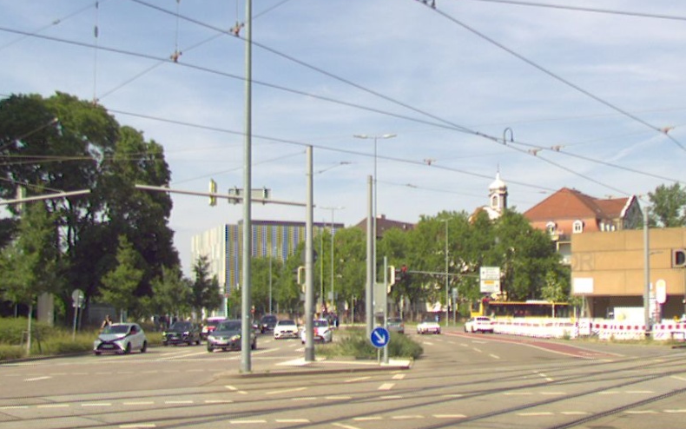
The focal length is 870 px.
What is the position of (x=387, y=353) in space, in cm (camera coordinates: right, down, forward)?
(149, 450, 2862)

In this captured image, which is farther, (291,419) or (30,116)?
(30,116)

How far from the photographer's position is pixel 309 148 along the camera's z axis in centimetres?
3017

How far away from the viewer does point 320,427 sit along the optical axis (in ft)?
37.2

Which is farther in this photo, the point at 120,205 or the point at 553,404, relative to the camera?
the point at 120,205

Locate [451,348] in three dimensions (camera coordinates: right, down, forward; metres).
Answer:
(5.22, 6.27, 41.35)

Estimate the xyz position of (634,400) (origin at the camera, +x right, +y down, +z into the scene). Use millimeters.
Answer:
(5095, 3179, 15147)

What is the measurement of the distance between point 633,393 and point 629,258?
50.2 metres

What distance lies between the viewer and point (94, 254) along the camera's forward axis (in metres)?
67.2

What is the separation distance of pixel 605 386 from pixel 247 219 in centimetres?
969

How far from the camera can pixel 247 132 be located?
74.9 ft

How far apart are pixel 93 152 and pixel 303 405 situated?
58.0 metres

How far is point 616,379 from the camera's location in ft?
66.2

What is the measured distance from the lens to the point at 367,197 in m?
36.0

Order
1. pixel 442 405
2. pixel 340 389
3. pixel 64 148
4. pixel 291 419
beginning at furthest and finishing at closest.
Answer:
pixel 64 148
pixel 340 389
pixel 442 405
pixel 291 419

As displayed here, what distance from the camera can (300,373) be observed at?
72.8 ft

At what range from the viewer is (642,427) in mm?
11517

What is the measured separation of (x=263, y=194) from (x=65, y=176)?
41.5 m

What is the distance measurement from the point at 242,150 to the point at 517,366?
10051 mm

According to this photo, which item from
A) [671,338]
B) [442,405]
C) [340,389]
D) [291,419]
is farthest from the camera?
[671,338]

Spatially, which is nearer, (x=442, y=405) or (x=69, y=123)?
(x=442, y=405)

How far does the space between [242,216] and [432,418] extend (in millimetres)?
10969

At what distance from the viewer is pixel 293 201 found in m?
30.0
